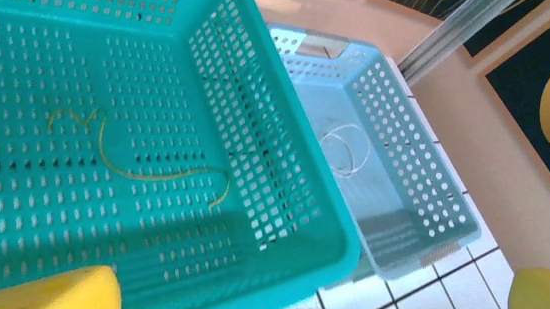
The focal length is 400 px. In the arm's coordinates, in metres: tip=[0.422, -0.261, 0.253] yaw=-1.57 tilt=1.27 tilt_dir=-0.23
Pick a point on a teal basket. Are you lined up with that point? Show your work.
Teal basket: at (239, 91)
Where the gripper would land if lowered straight down: below the picture
Offset right in the picture ≈ 0.039 m
Offset up in the picture ≈ 0.259 m
Picture right, in the arm's axes = (cos(yaw), sin(yaw)) = (cos(-1.57), sin(-1.57)) = (0.001, -1.000)
Picture up, in the arm's axes = (-sin(yaw), cos(yaw)) = (1.000, 0.001)
Move = offset right × picture right + offset up × picture up = 0.039 × (0.001, -1.000) + 0.259 × (1.000, 0.001) = (0.259, -0.039) m
Target = tip + move = (0.422, -0.261) + (0.259, -0.039) = (0.681, -0.300) m
Distance to move = √(0.259² + (-0.039)²) = 0.262 m
Lined up (within 0.02 m)? 0.262 ≥ 0.02, so no
